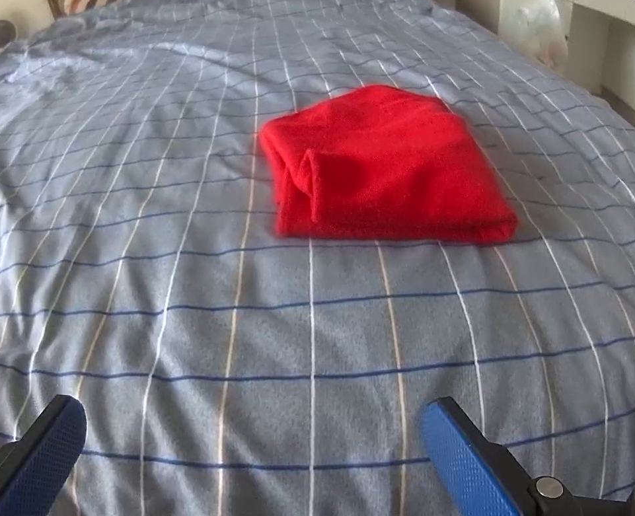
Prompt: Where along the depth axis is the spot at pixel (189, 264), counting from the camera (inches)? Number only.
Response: 11.4

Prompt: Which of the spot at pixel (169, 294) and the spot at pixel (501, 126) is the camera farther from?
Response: spot at pixel (501, 126)

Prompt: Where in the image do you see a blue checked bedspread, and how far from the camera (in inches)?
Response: (125, 274), 11.2 inches

